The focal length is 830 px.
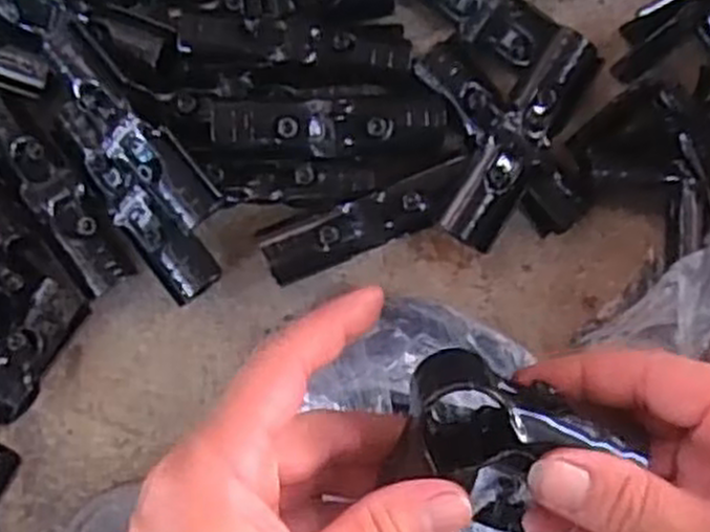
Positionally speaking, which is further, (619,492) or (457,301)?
(457,301)

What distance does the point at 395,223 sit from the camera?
0.482 metres

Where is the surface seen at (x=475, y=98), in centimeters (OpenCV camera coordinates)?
(7.1, -9.8, 48.7)

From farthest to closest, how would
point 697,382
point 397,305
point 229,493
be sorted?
point 397,305, point 697,382, point 229,493

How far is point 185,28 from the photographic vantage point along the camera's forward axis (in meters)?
0.472

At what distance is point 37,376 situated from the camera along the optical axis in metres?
0.489

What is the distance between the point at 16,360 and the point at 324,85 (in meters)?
0.238

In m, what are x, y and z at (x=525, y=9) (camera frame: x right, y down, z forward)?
(0.102, -0.152, 0.494)

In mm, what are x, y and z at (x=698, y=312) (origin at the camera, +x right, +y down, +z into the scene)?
(189, 26, 456)

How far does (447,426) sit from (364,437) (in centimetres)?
3.1

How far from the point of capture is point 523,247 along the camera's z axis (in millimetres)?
506

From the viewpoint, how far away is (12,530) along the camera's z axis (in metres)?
0.502

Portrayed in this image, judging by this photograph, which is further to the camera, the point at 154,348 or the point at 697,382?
the point at 154,348

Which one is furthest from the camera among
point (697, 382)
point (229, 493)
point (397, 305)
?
point (397, 305)

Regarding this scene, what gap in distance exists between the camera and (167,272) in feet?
1.593

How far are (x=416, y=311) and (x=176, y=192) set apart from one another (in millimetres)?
149

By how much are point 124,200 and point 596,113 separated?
0.290 metres

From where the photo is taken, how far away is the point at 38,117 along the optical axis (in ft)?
1.656

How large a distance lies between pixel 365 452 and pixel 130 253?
0.822 feet

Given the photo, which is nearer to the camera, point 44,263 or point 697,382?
point 697,382

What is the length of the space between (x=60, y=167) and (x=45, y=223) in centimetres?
3.6

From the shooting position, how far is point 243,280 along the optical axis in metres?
0.508

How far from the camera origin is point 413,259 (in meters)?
0.507
